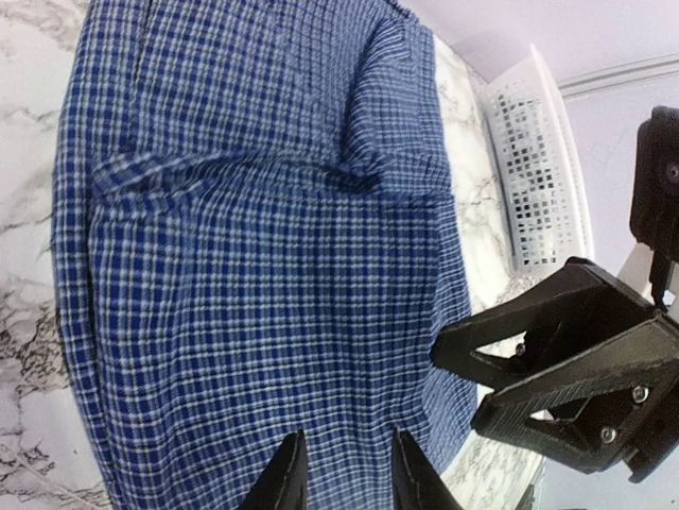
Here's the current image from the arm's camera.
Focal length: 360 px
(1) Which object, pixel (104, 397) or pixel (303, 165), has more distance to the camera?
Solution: I think pixel (303, 165).
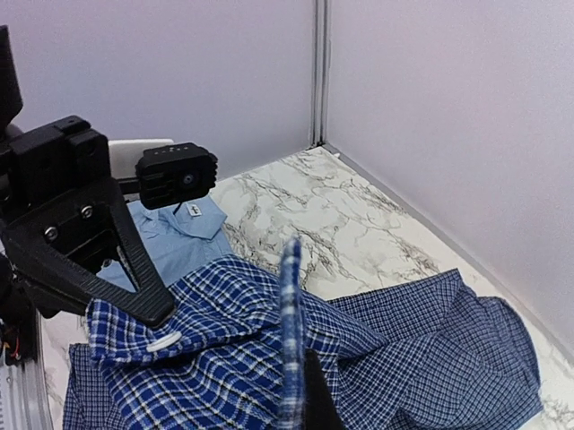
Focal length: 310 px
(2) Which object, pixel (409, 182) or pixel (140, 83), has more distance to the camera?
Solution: I think pixel (409, 182).
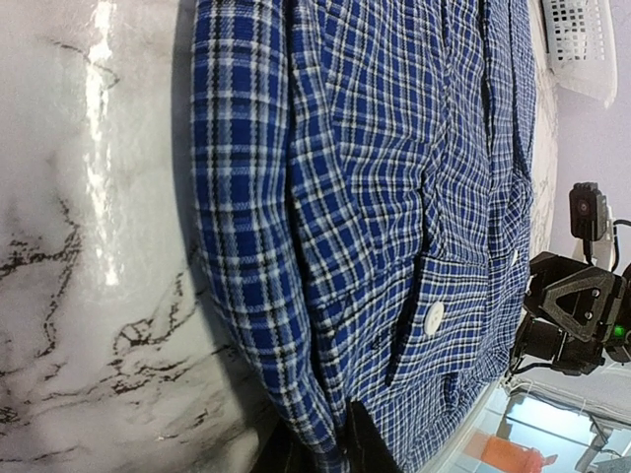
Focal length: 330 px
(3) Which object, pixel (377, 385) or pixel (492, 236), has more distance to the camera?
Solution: I think pixel (492, 236).
